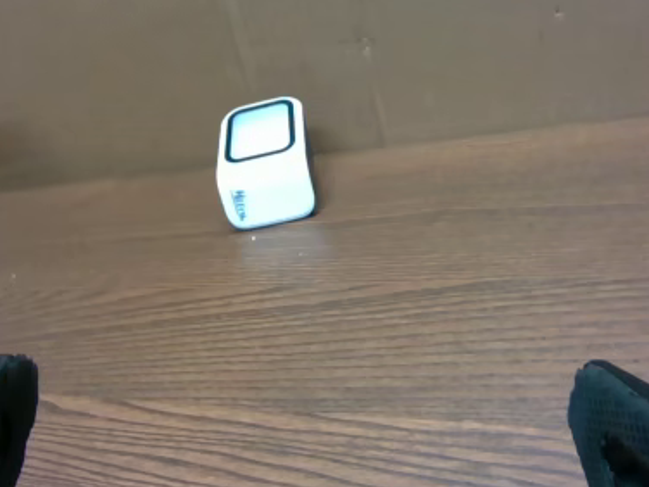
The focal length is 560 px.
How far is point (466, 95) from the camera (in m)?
0.601
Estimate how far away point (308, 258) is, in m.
0.482
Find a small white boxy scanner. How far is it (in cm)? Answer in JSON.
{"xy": [266, 185], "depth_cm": 53.1}
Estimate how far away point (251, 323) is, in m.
0.420
